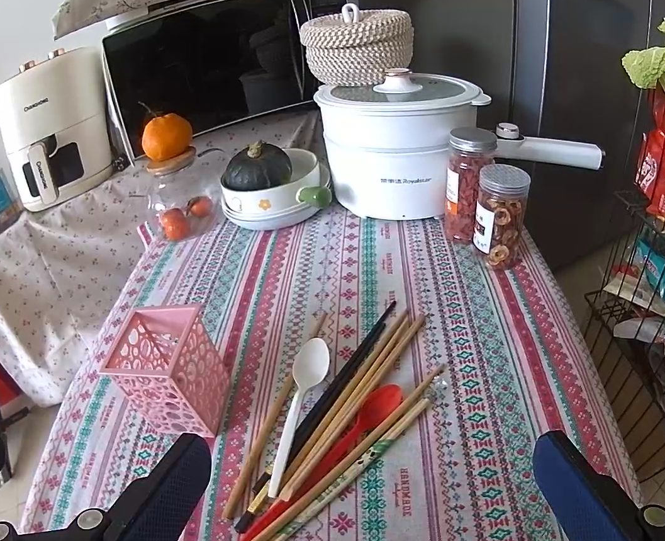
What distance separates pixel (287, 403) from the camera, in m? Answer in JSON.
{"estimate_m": 0.339}
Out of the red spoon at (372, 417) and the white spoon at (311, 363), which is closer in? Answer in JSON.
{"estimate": "red spoon"}
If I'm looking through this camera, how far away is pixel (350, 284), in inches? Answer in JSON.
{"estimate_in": 18.0}
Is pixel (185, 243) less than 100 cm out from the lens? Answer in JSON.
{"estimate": true}
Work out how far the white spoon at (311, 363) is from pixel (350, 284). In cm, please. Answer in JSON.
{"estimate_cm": 12.6}
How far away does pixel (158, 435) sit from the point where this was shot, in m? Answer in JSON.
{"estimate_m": 0.326}
